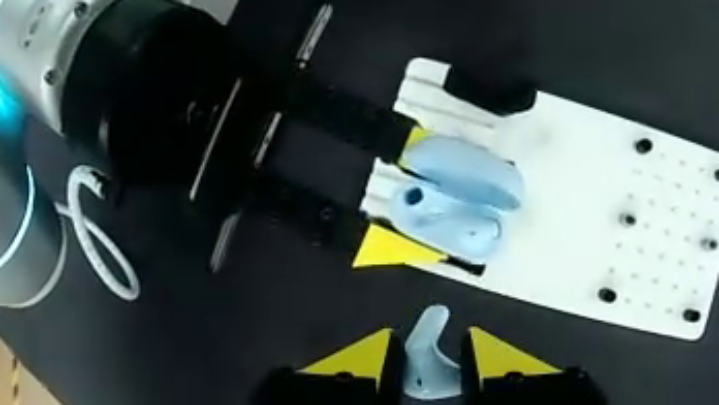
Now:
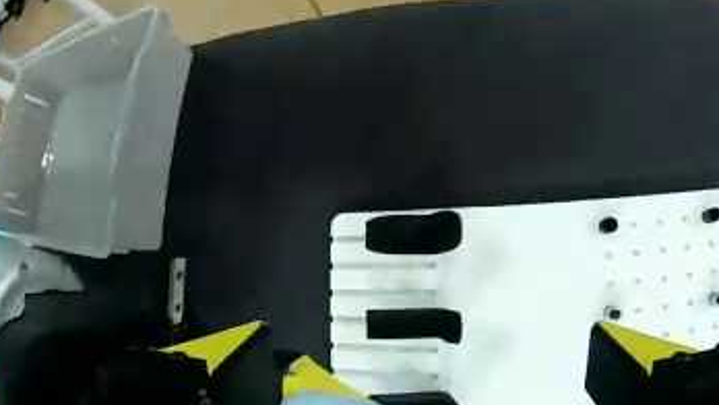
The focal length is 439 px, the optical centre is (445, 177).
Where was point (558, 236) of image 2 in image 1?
[602, 138]
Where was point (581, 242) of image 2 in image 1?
[618, 151]
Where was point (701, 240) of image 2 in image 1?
[709, 192]
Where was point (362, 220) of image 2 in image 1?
[441, 68]
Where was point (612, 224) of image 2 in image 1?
[647, 146]
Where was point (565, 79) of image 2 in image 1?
[638, 24]
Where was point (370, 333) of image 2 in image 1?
hidden
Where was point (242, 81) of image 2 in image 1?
out of view
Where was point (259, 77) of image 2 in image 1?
out of view
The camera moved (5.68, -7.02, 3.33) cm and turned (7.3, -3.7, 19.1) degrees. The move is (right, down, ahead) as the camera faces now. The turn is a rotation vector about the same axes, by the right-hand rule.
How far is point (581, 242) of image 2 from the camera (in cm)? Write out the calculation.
Match in image 1: (618, 151)
Lens distortion: too large to triangulate
Depth ≈ 28.5 cm
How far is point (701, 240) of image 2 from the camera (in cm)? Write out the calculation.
Match in image 1: (709, 192)
Lens distortion: too large to triangulate
Depth ≈ 26.9 cm
